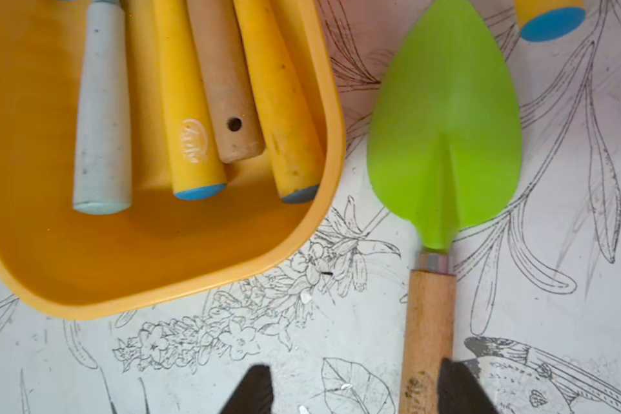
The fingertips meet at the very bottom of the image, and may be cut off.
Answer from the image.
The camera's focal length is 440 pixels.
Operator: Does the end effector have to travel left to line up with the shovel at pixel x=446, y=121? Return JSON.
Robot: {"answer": false}
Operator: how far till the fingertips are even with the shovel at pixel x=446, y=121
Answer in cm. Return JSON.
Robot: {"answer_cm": 13.0}
